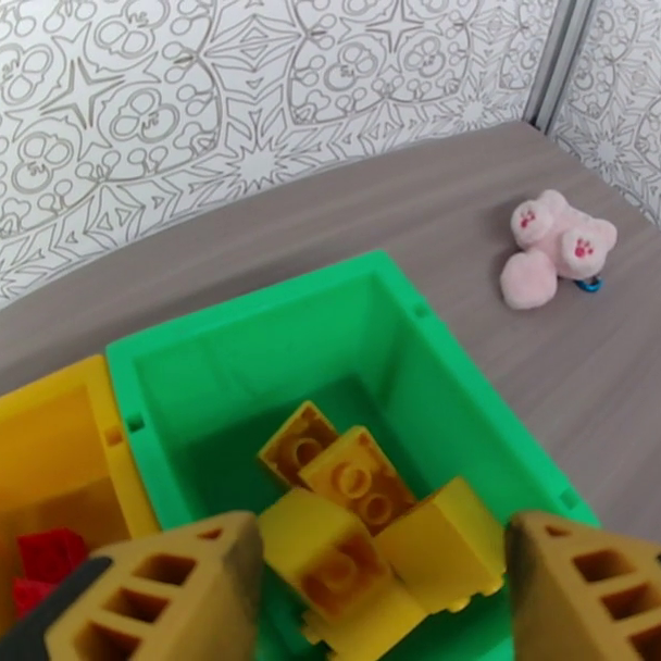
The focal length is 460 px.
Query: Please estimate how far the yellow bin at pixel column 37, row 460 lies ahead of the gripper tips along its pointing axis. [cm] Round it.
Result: For the fingertips to be even with the yellow bin, the arm must advance 4 centimetres.
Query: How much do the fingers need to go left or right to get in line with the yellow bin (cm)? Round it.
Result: Measured sideways from the fingers, the position of the yellow bin is 15 centimetres left.
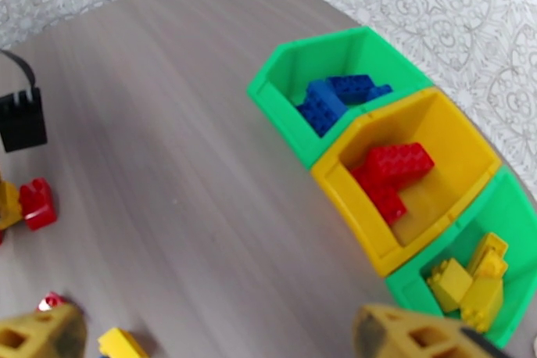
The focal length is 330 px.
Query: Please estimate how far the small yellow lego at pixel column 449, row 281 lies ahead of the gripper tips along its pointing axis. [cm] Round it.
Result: For the fingertips to be even with the small yellow lego at pixel column 449, row 281, the arm must advance 9 centimetres.
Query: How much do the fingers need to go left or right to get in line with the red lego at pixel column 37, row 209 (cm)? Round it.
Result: Measured sideways from the fingers, the position of the red lego at pixel column 37, row 209 is 19 centimetres left.
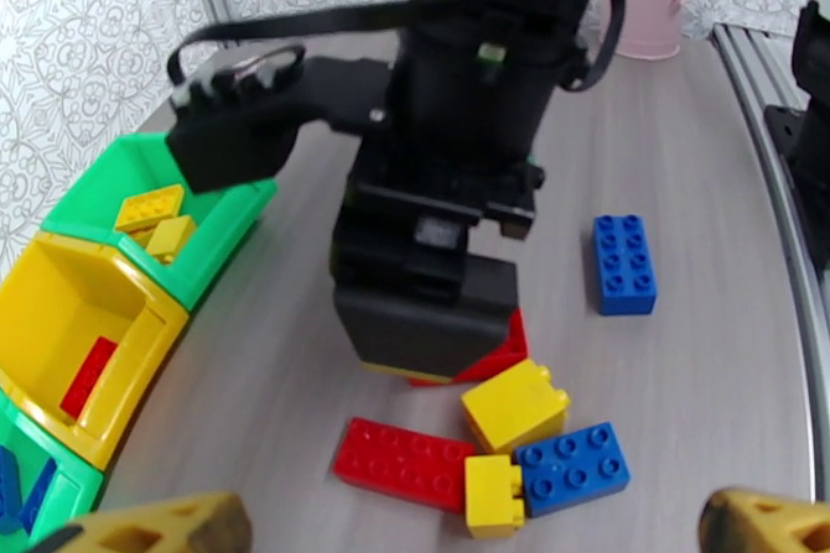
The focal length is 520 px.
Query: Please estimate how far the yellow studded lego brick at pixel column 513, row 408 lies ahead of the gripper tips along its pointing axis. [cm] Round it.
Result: For the fingertips to be even with the yellow studded lego brick at pixel column 513, row 408, the arm must advance 12 centimetres.
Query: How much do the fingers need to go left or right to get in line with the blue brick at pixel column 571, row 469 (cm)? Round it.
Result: Measured sideways from the fingers, the position of the blue brick at pixel column 571, row 469 is 5 centimetres right.
